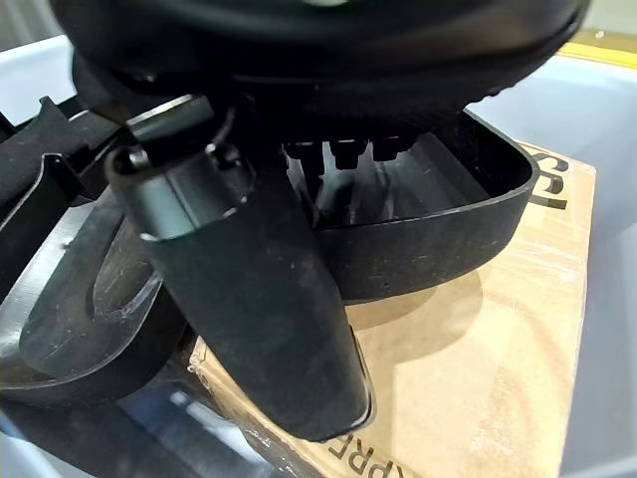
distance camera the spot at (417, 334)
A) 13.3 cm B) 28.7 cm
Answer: A) 13.3 cm
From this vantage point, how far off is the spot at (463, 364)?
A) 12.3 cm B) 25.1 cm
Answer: A) 12.3 cm
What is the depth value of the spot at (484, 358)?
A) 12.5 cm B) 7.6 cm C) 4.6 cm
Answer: A) 12.5 cm
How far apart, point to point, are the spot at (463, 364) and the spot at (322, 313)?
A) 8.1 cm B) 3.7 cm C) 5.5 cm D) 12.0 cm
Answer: A) 8.1 cm
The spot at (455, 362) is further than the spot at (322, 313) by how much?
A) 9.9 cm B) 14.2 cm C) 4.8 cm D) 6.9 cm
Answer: C) 4.8 cm
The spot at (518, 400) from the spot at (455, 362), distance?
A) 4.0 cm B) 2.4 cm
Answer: B) 2.4 cm
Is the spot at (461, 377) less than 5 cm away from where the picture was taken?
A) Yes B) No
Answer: B) No
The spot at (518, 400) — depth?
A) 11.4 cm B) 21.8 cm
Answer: A) 11.4 cm
